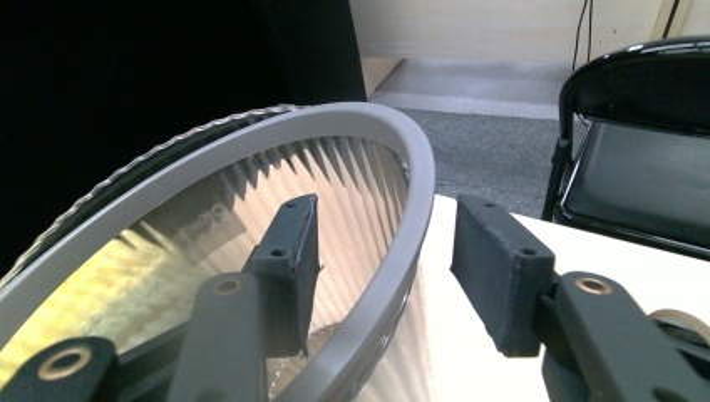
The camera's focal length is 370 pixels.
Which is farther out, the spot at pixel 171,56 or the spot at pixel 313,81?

the spot at pixel 313,81

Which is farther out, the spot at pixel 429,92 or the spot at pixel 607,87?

the spot at pixel 429,92

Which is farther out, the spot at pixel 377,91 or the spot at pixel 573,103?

the spot at pixel 377,91

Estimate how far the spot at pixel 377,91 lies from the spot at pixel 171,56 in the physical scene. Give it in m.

1.17 m

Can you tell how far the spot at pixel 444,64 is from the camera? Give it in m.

1.97 m

